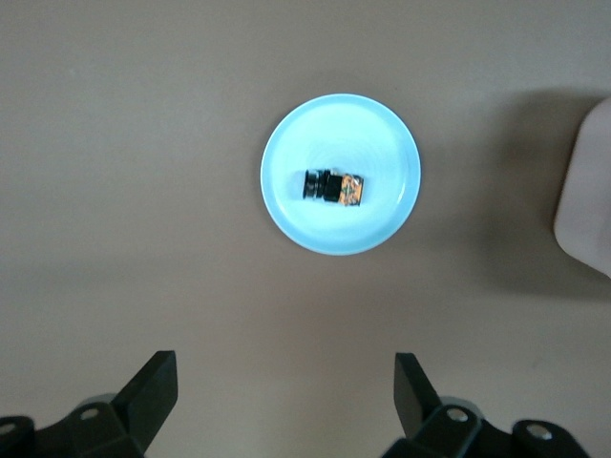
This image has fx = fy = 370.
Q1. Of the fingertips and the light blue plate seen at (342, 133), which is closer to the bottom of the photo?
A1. the fingertips

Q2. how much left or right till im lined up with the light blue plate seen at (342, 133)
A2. 1.9 in right

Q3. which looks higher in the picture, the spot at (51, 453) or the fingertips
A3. the fingertips

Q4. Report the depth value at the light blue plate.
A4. 17.0 in

